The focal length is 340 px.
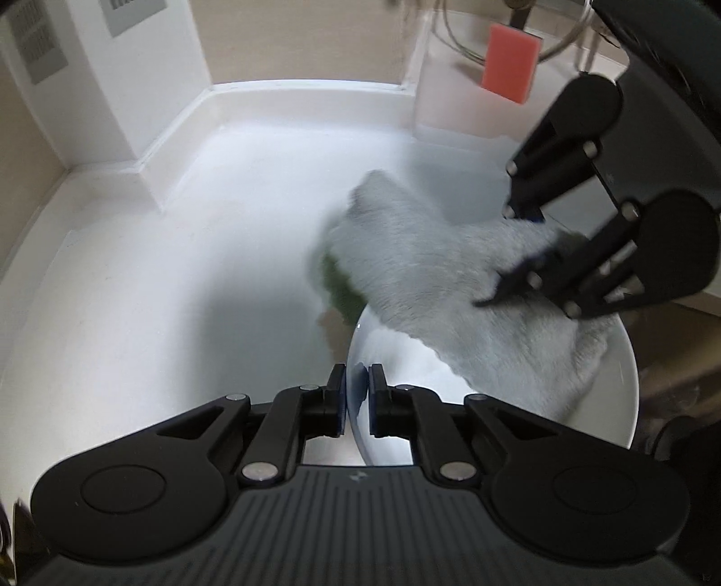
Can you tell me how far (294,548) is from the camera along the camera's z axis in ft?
0.131

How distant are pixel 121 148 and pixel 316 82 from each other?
210 millimetres

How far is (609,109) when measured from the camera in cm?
10.9

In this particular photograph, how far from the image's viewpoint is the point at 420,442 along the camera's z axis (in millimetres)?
72

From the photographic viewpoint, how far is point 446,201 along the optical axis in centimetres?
29.0

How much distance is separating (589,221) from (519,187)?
0.179 m

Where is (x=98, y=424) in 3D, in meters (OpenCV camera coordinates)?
(-0.211, 0.103, 0.193)

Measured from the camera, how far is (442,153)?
32.4 centimetres

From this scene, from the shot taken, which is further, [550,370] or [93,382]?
[93,382]

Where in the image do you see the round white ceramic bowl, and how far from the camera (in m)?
(622, 361), 0.154 m

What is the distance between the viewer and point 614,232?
11.7 cm

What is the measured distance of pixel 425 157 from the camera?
0.320m

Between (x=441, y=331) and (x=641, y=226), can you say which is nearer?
(x=641, y=226)

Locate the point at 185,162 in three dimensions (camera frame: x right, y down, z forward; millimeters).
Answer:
(-195, -148, 314)

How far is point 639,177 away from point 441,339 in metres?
0.139

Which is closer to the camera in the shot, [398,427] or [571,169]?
[398,427]

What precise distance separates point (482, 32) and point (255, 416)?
2.522 feet

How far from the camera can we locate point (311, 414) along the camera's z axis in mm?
98
